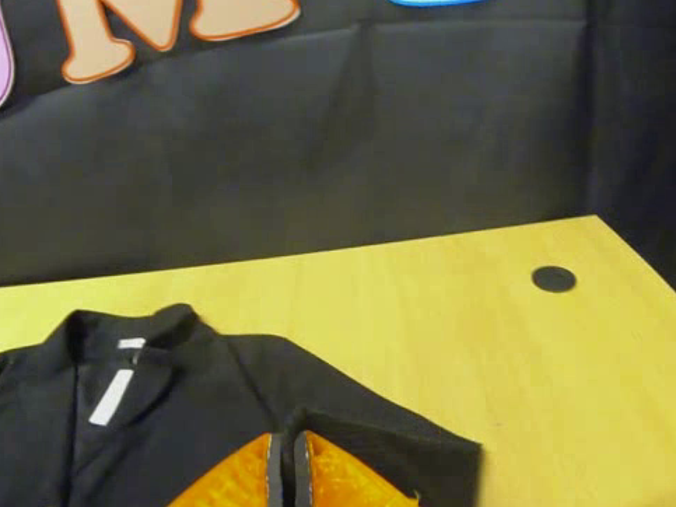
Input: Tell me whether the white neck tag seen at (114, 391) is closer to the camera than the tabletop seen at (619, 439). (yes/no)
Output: no
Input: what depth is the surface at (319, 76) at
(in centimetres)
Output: Depth: 58.6 centimetres.
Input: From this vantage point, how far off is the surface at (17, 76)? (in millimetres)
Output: 558 millimetres from the camera.
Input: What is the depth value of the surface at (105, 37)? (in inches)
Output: Close to 21.3 inches.
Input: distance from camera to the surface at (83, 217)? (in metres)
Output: 0.684 metres or so.
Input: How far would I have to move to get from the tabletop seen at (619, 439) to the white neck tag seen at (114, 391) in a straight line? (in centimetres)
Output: Best guess: 48.9 centimetres.
